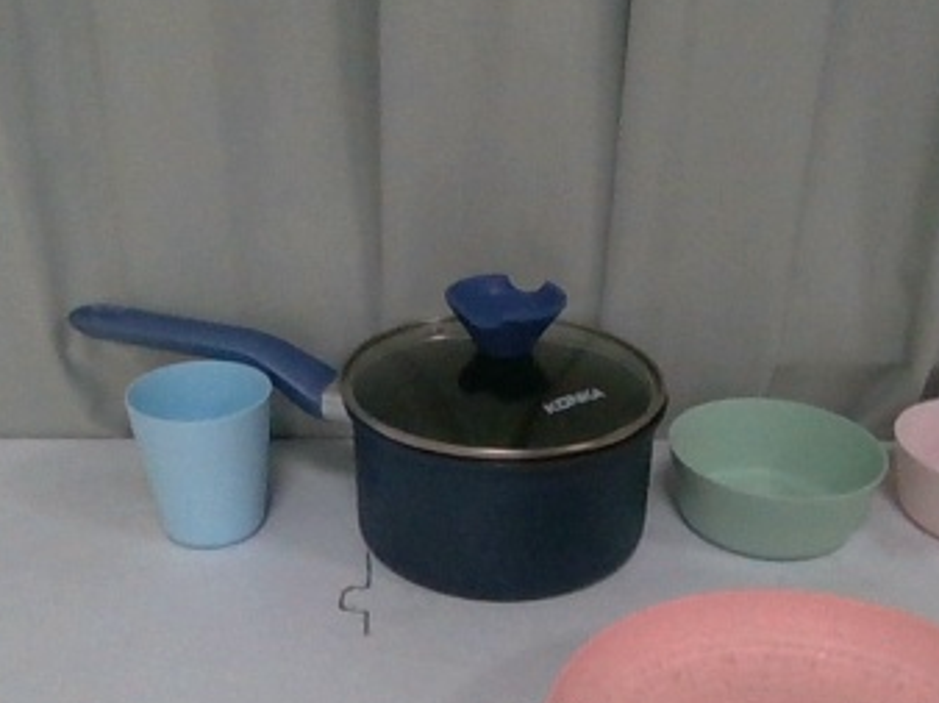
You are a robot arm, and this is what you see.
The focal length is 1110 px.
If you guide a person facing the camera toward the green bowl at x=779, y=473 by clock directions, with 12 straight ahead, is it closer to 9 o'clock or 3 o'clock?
9 o'clock
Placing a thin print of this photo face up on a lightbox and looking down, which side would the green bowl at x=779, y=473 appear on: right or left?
right
